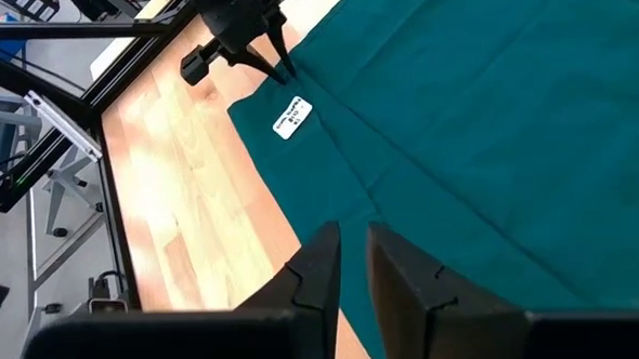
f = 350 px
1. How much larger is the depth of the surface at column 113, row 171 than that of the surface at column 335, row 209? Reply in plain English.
23.0 centimeters behind.
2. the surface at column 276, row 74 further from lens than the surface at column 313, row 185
Yes.
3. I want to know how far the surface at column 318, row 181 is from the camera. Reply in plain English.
37.5 centimeters.
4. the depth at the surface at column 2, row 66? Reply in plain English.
Maybe 54.8 centimeters.
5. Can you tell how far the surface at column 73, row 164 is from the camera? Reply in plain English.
214.2 centimeters, roughly.
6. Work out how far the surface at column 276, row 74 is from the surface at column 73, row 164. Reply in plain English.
223.5 centimeters or so.
